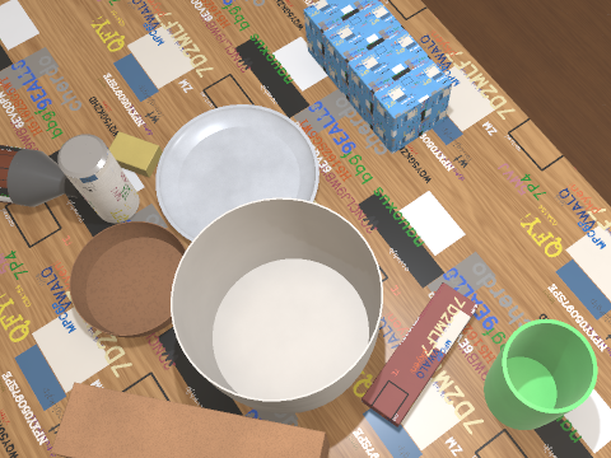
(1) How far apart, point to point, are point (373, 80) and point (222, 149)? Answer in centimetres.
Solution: 21.4
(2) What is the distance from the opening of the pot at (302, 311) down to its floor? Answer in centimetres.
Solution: 14.8
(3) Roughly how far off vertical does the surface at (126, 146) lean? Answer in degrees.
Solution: 90
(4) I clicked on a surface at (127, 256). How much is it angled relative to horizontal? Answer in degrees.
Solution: 0
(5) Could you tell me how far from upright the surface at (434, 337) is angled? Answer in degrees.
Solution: 90
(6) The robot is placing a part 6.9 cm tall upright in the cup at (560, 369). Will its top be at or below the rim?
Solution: Yes
